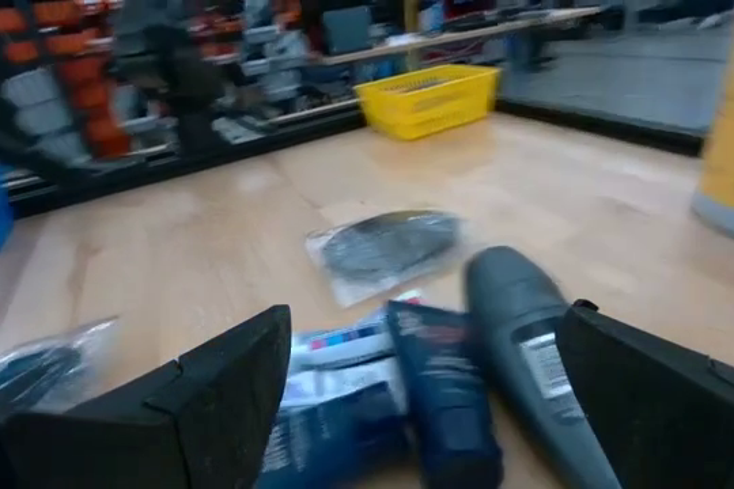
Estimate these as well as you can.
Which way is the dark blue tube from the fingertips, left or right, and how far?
1.5 cm right.
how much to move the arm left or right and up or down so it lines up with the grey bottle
4.7 cm right, then 4.0 cm down.
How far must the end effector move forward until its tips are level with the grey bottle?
5.1 cm.
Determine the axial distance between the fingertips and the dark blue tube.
4.1 cm.
